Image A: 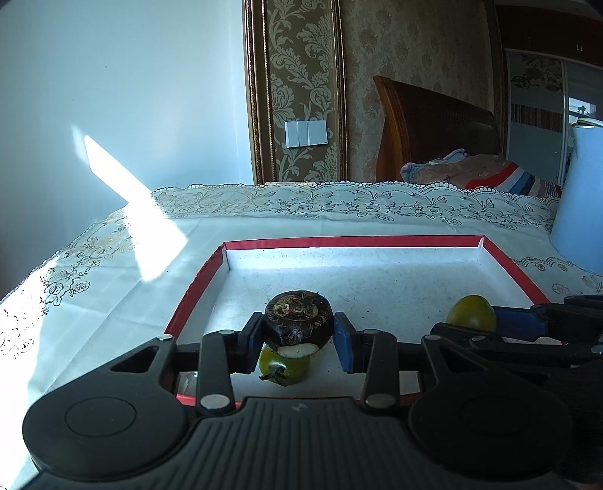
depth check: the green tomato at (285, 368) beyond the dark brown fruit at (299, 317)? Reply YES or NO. YES
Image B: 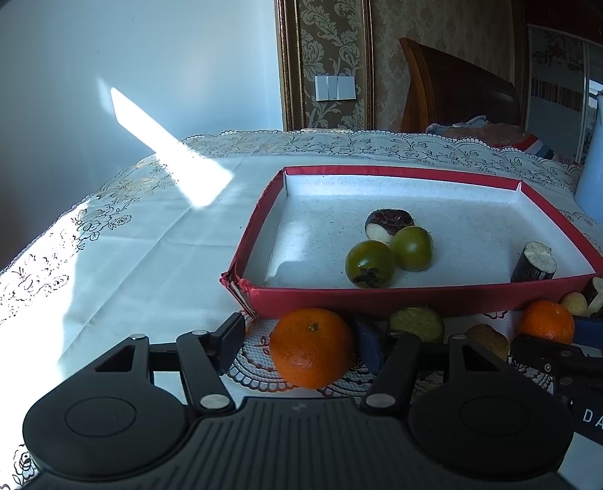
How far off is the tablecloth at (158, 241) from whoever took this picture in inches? 10.1 inches
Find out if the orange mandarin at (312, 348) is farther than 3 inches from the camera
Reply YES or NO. YES
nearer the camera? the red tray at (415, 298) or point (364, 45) The red tray at (415, 298)
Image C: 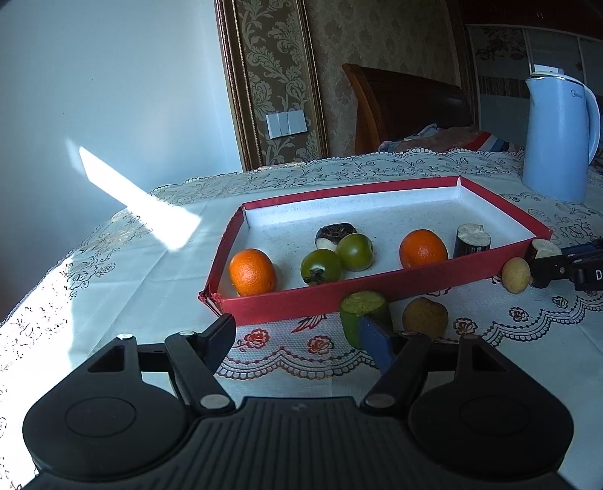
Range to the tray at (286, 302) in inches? 7.5 inches
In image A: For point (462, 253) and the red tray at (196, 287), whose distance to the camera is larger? Point (462, 253)
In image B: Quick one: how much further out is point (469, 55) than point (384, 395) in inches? 46.0 inches
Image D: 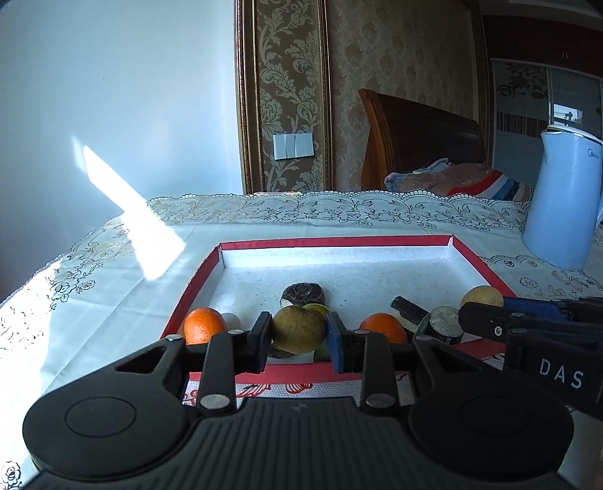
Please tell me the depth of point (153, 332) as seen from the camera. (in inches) 9.7 inches
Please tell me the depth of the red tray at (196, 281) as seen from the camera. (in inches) 10.9 inches
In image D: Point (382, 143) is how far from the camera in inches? 46.0 inches
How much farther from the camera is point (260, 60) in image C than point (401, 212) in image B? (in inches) 22.8 inches
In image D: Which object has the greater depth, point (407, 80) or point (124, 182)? Point (407, 80)
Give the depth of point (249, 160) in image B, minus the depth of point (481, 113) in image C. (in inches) -88.1 inches
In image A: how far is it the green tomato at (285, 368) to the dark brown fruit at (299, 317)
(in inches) 1.8 inches
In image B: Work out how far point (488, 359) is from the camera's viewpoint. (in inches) 2.8 inches
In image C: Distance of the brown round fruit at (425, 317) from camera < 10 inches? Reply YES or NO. YES
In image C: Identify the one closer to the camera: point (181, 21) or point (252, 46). Point (181, 21)
